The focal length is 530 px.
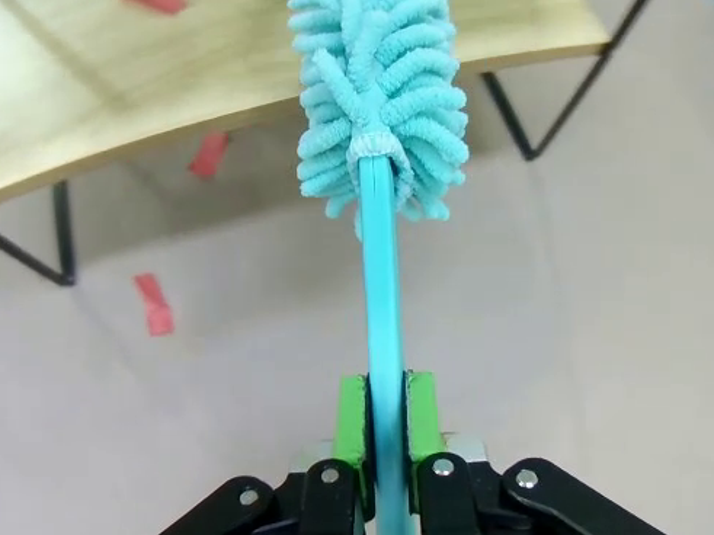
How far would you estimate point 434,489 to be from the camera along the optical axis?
0.321 feet

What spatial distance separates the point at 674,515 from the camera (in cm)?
35.2

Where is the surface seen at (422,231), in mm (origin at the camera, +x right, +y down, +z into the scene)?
(51, -28, 410)

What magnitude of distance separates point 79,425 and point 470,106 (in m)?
0.42

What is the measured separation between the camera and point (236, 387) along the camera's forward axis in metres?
0.37

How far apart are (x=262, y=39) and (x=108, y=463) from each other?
0.31 meters

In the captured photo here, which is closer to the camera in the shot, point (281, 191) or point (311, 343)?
point (311, 343)

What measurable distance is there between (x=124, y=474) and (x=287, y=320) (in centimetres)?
17.1

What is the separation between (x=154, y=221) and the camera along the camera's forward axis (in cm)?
40.1

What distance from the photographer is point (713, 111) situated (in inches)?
18.57

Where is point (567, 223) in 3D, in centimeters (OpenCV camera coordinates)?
(17.7, -3.7, 42.0)

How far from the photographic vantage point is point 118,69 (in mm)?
255

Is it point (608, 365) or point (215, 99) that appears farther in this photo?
point (608, 365)

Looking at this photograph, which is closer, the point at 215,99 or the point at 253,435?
the point at 215,99

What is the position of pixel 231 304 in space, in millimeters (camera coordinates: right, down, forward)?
(-93, 28, 385)

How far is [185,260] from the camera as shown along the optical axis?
39.3 cm

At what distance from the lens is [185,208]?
15.96 inches

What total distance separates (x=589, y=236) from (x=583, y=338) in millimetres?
88

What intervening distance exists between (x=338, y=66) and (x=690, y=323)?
39.9 centimetres

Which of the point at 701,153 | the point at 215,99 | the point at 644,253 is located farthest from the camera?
the point at 701,153

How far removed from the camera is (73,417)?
352mm

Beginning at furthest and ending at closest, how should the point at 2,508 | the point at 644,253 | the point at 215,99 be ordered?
the point at 644,253
the point at 2,508
the point at 215,99

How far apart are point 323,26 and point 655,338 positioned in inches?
14.80
